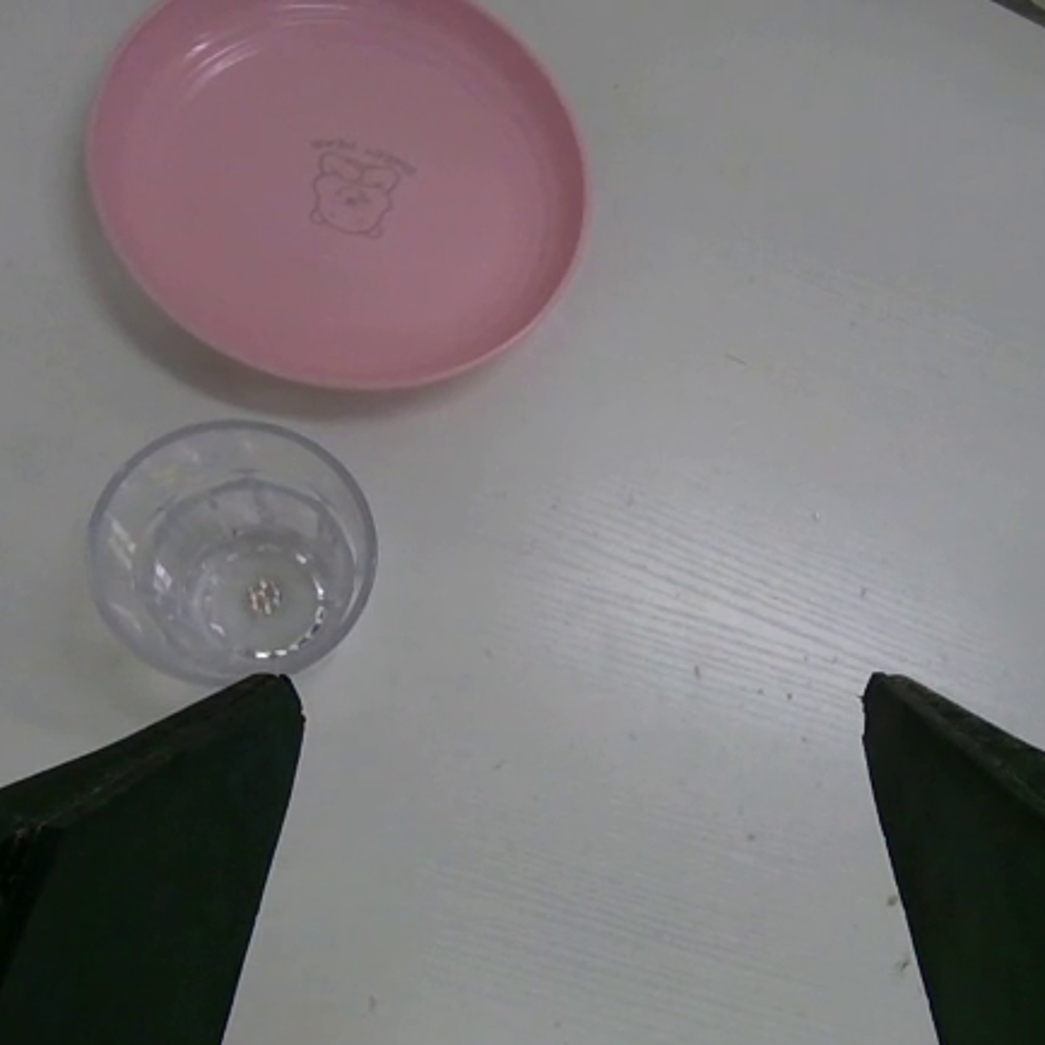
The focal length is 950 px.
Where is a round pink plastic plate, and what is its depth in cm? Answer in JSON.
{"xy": [333, 181], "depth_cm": 40.6}
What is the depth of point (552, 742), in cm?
38.3
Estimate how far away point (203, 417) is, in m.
0.38
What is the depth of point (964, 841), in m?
0.11
